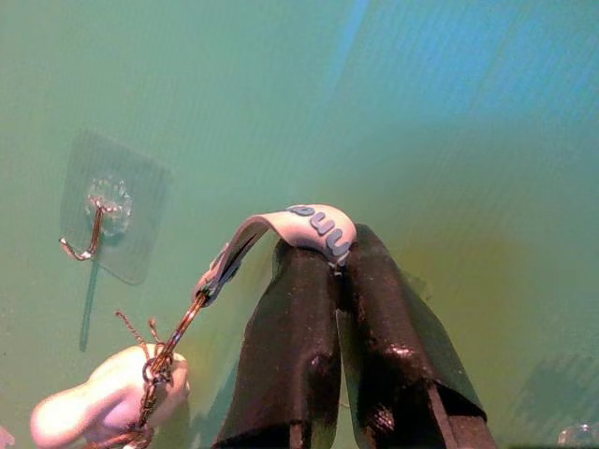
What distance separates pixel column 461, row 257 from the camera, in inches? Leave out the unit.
4

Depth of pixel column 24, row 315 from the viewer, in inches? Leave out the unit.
8

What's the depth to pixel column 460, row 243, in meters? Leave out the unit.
0.11

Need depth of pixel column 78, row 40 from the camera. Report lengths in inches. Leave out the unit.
6

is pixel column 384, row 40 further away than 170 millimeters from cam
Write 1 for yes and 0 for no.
0

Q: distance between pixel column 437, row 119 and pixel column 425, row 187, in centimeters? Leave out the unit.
2

